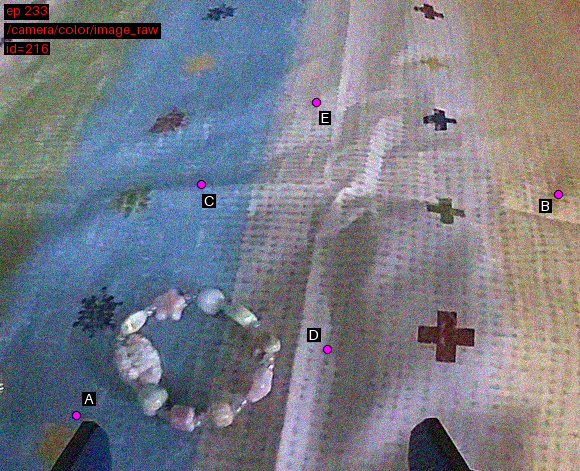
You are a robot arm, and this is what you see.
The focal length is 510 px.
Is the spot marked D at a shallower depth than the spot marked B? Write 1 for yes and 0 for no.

1

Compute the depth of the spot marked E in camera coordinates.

Approximately 0.259 m.

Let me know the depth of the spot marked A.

Approximately 0.176 m.

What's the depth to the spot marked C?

Approximately 0.234 m.

